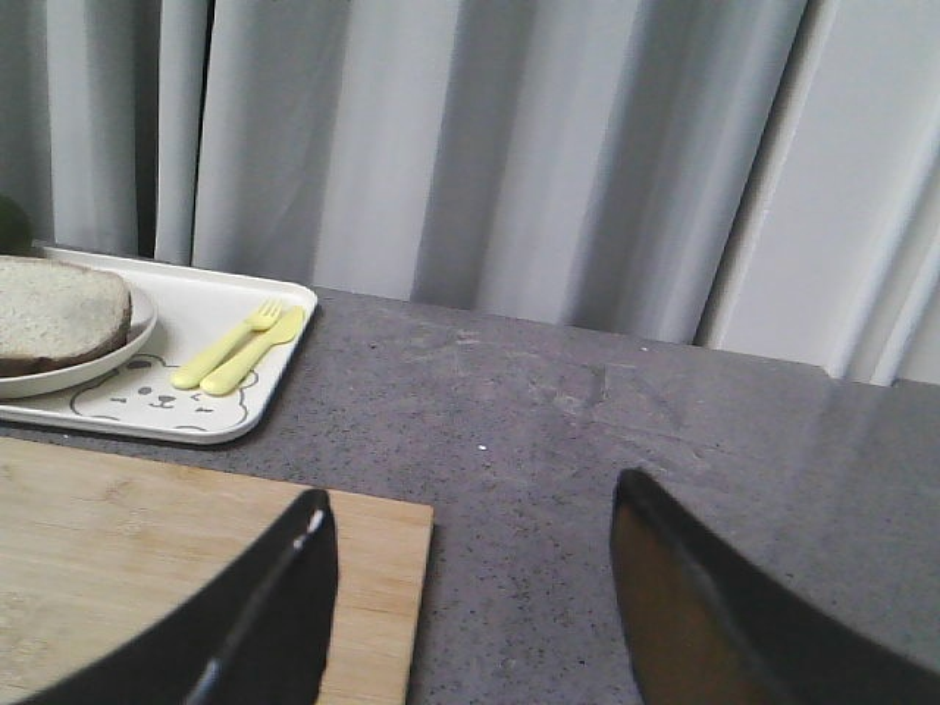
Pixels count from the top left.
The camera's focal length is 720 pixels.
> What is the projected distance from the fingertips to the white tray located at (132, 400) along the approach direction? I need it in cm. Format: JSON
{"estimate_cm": 34.9}
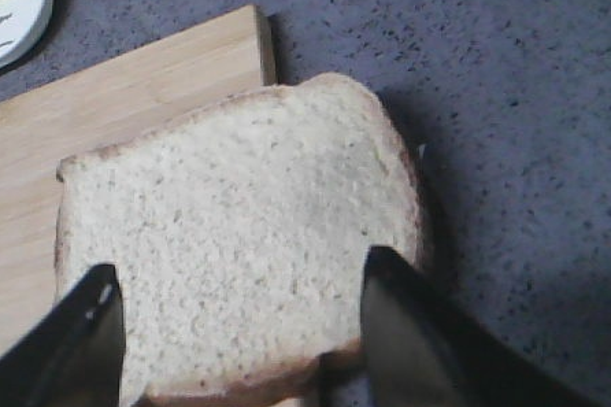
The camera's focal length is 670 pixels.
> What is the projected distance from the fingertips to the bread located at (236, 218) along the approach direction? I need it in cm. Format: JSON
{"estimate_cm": 10.3}
